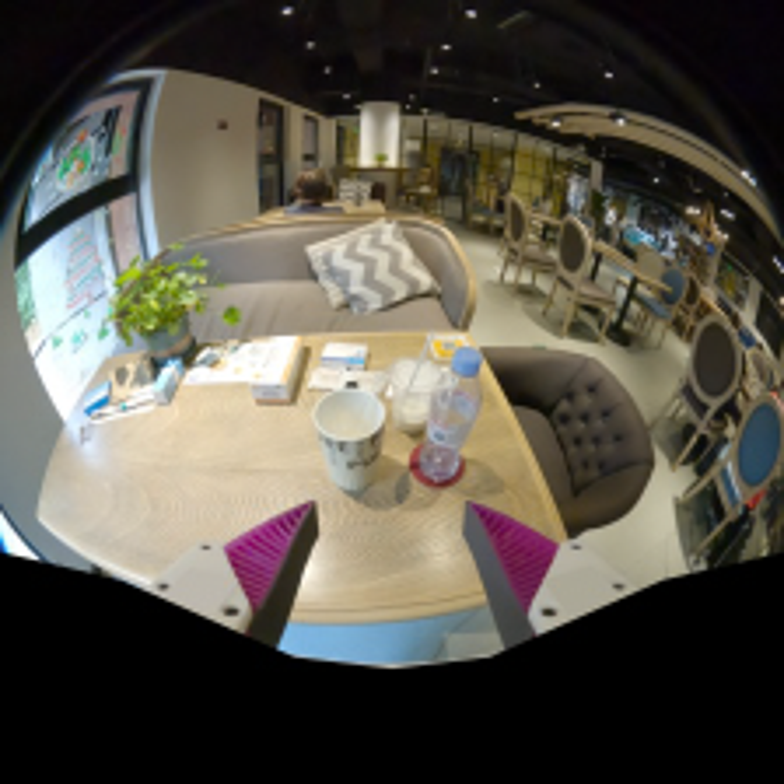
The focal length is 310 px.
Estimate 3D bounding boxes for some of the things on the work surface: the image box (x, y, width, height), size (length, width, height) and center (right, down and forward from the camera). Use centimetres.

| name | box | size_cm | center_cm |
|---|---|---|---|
| white paper cup | [312, 388, 73, 106] | [9.4, 9.0, 13.1] | [-5.4, 7.5, 41.9] |

